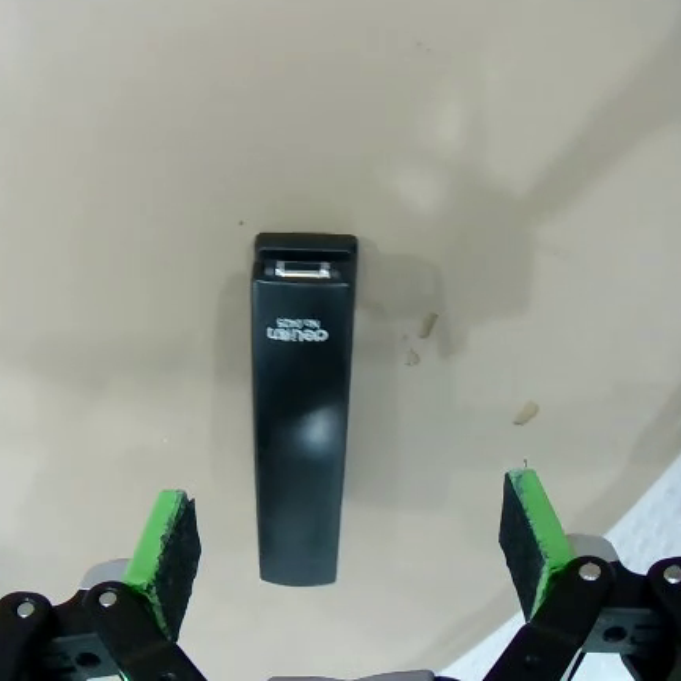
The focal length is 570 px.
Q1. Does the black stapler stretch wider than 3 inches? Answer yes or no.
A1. No

